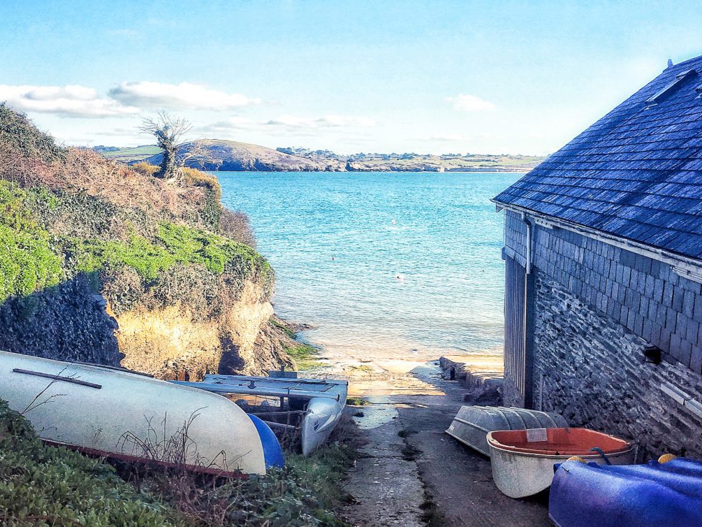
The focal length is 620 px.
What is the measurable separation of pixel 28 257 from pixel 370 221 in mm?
56680

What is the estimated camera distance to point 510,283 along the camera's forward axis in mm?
13842

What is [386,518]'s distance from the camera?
703 cm

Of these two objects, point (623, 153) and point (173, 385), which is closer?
point (173, 385)

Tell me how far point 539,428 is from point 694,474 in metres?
3.73

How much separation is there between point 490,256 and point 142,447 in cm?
4138

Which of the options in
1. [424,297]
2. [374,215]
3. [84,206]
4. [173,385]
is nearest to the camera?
[173,385]

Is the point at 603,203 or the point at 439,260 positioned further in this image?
the point at 439,260

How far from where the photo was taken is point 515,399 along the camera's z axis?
42.7ft

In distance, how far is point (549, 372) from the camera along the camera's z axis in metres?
11.0

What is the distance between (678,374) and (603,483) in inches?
61.1

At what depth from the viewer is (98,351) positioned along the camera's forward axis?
12406 mm

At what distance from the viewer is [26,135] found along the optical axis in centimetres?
1642

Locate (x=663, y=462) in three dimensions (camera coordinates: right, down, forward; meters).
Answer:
(2.97, 1.89, 5.93)

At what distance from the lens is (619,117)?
12.3 meters

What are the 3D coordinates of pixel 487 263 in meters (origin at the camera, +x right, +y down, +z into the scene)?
(9.46, -0.02, 43.17)

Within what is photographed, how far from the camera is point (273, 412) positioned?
10396 mm

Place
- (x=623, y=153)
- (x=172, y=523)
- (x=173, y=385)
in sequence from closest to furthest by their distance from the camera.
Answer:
(x=172, y=523) < (x=173, y=385) < (x=623, y=153)

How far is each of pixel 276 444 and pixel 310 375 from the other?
1038 centimetres

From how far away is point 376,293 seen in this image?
33.0 m

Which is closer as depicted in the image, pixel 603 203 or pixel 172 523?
pixel 172 523

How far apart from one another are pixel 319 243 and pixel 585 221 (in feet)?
138

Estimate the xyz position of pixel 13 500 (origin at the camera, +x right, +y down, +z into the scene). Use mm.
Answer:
(-2339, 1639, 4324)
